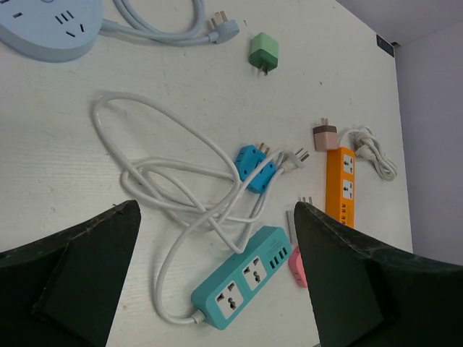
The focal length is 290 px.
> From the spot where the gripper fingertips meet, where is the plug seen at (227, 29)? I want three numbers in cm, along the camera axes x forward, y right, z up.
(23.5, 0.7, 21.7)
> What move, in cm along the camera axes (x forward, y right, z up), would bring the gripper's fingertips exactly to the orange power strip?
(36.4, 21.3, -3.8)
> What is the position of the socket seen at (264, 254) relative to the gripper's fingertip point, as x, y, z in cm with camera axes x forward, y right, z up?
(23.7, 5.7, -9.0)
